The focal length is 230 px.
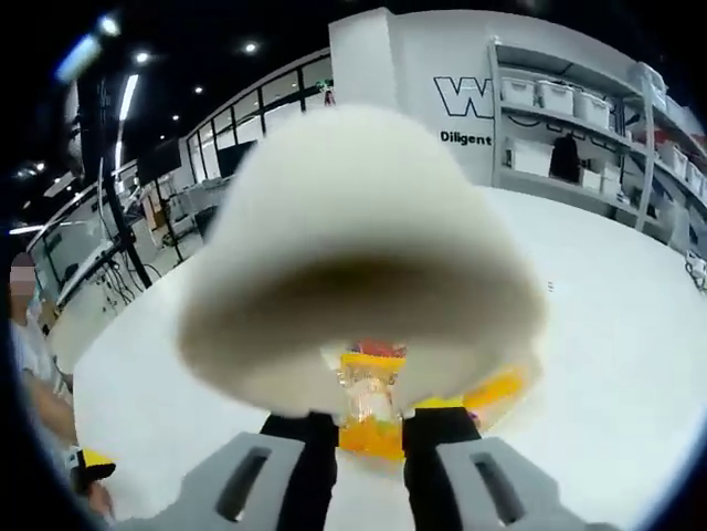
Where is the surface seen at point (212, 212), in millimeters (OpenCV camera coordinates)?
(-1553, -646, 1926)

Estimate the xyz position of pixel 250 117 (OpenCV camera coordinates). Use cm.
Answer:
(-211.0, -289.4, 312.4)

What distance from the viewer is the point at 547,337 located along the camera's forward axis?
7.57 inches

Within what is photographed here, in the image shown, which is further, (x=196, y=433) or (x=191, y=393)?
(x=191, y=393)

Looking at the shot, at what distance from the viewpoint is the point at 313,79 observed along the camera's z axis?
2.38 meters

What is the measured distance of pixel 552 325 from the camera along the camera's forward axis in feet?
0.67

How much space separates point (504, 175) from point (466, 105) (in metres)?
0.84

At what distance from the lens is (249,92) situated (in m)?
2.81

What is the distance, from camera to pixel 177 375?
0.19m

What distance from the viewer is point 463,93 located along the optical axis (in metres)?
1.60

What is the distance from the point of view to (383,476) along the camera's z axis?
0.12m

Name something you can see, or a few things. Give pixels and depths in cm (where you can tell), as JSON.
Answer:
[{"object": "container", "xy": [503, 387], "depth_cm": 13.6}, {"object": "person", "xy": [28, 343]}, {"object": "orange wrapped food", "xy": [370, 404]}]

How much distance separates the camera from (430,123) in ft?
6.30

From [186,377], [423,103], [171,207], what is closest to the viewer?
[186,377]

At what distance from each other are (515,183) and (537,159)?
1.034 feet

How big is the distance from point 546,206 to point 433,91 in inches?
78.03

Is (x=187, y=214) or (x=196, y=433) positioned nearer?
(x=196, y=433)

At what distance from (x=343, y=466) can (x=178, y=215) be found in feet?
16.35
